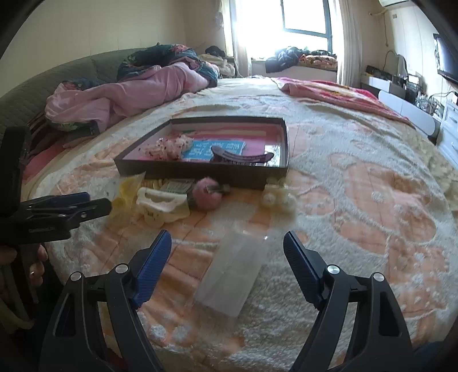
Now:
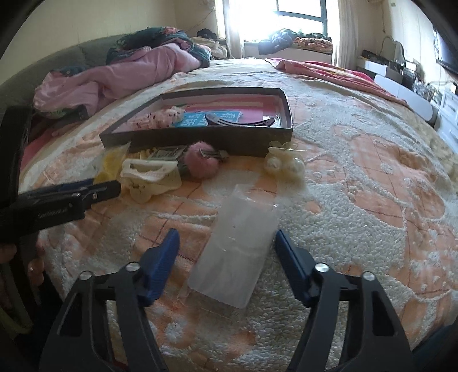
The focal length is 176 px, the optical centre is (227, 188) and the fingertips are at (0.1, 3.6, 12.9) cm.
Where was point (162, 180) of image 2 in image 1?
[173, 211]
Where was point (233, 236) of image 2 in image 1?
[230, 262]
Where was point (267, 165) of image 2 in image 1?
[263, 200]
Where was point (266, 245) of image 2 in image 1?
[257, 268]
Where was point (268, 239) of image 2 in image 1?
[259, 264]
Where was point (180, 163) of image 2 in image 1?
[188, 196]
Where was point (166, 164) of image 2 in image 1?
[177, 197]
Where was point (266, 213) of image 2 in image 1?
[258, 243]
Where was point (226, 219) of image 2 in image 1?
[226, 248]
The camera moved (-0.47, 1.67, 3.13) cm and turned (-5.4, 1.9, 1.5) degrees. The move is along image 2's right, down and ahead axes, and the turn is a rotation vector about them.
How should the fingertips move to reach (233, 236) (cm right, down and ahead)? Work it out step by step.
Match in image 1: (230, 262)
Lens distortion: small
With the camera's turn undone = (230, 262) rotated by (5.4, -1.9, -1.5) degrees = (226, 243)
Parallax in x = 226 - 233 = -7 px, too small to triangulate
Depth by eye ≈ 12.0 cm
Right of the camera = (x - centre x) * depth / focal length = (233 - 227) * 12.0 / 176 = 0.4 cm
Down from the camera = (y - centre y) * depth / focal length = (236 - 188) * 12.0 / 176 = 3.3 cm
Offset = (right, down, depth) - fingertips = (0.4, 3.3, 12.0) - (0.1, 3.6, 12.9) = (0.3, -0.3, -0.9) cm
Between the fingers? yes
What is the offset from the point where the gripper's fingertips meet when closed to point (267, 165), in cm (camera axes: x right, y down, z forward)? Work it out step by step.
Match in image 1: (263, 200)
Lens distortion: small
With the camera's turn undone = (263, 200) rotated by (5.4, -1.9, -1.5) degrees = (257, 183)
Parallax in y = 183 - 165 = 18 px
Pixels from centre = 183 - 188 = -5 px
Depth = (focal length * move down - pixels from centre * move ahead) / parallax = (176 * 1.67 - (-5) * 3.13) / 18 = (293.92 - (-15.65)) / 18 = 309.57 / 18 = 17.2 cm
Right of the camera = (x - centre x) * depth / focal length = (267 - 227) * 17.2 / 176 = 3.9 cm
Down from the camera = (y - centre y) * depth / focal length = (165 - 188) * 17.2 / 176 = -2.2 cm
Offset = (right, down, depth) - fingertips = (3.9, -2.2, 17.2) - (0.1, 3.6, 12.9) = (3.8, -5.8, 4.3) cm
Between the fingers? no
